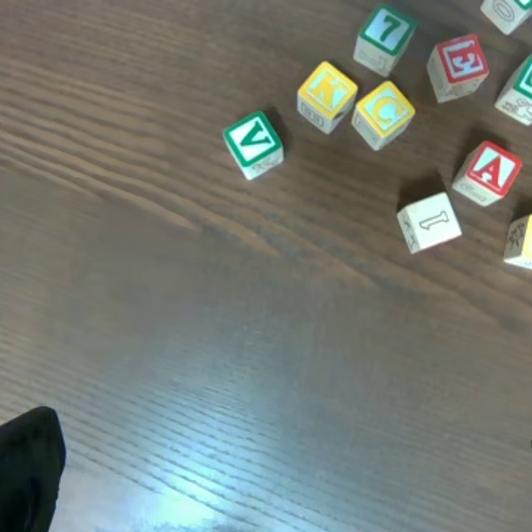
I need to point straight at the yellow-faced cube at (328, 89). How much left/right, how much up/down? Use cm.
right 2.3 and up 3.8
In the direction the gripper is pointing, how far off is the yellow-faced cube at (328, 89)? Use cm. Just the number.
26.9
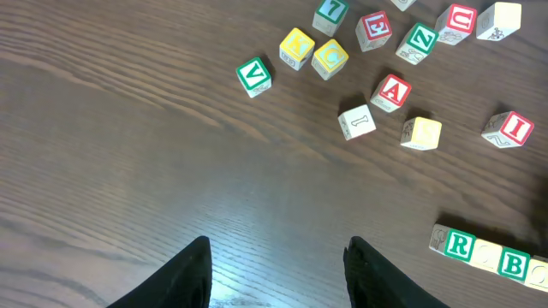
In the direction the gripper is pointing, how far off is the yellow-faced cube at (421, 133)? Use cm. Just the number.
21.5
